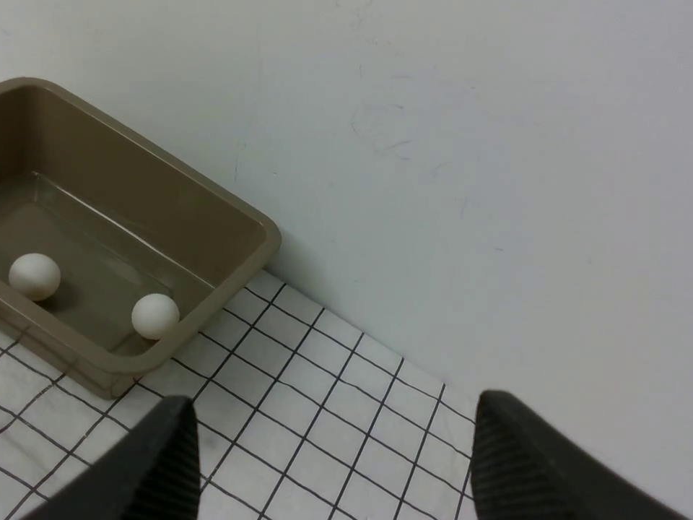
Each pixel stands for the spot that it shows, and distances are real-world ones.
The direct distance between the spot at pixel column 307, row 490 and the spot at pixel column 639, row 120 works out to 37.4 cm.
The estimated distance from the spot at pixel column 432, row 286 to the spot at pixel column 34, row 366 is 35.2 cm.
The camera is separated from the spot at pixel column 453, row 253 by 59.2 cm.
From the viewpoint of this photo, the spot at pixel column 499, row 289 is 59.1 cm away.
